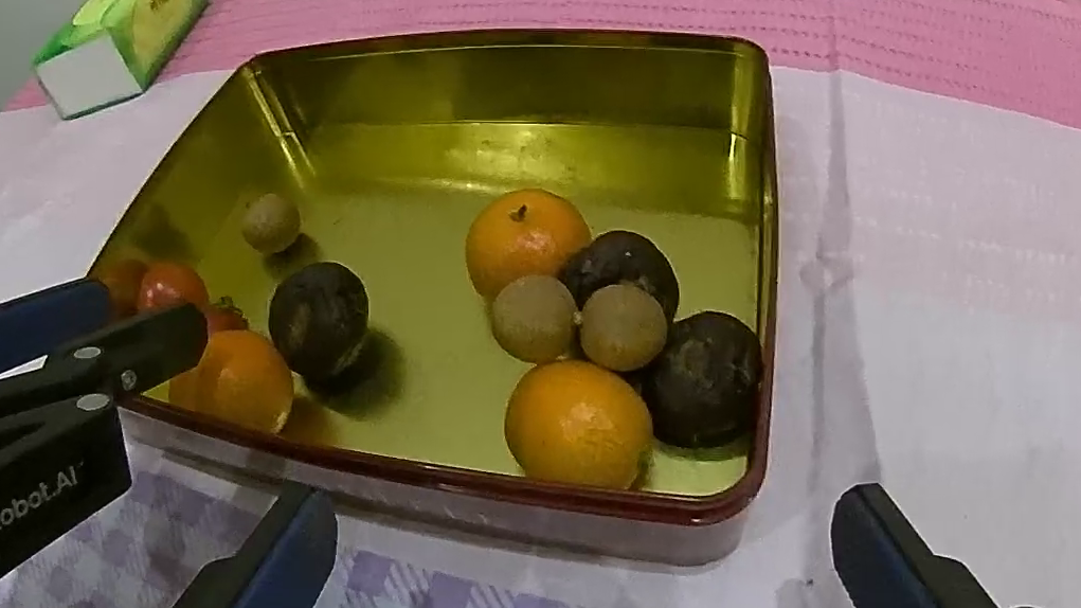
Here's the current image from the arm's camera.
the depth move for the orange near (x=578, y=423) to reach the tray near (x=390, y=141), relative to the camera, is farther
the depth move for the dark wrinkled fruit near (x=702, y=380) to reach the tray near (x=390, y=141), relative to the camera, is farther
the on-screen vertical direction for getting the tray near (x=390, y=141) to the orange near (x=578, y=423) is down
